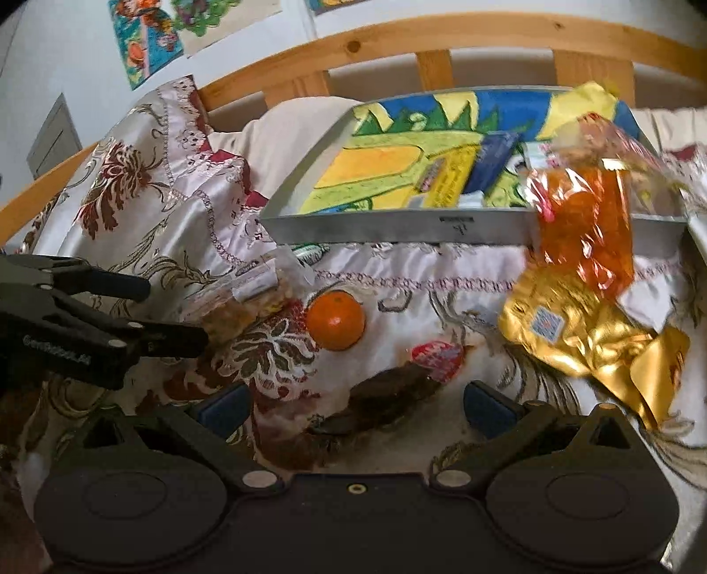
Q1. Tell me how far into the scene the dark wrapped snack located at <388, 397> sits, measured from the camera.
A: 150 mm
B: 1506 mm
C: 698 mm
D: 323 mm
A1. A

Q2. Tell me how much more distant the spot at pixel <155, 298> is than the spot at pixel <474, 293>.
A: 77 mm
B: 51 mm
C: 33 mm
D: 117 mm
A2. B

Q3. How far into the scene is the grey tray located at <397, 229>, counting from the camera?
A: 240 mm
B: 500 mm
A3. A

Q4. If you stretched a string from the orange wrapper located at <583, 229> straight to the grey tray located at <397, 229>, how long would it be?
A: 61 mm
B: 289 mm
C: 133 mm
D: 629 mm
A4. C

